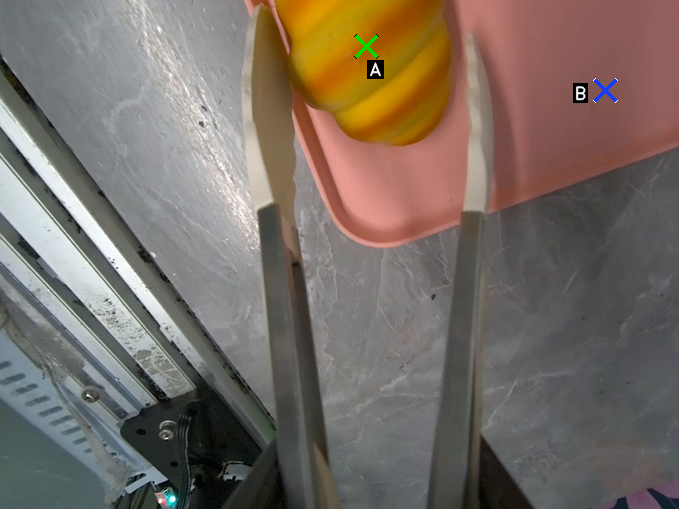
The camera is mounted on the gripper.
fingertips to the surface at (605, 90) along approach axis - 140 millimetres
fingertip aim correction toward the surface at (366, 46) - 1 millimetre to the left and 94 millimetres up
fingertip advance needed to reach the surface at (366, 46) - 78 millimetres
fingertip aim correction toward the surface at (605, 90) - 127 millimetres to the right and 77 millimetres up
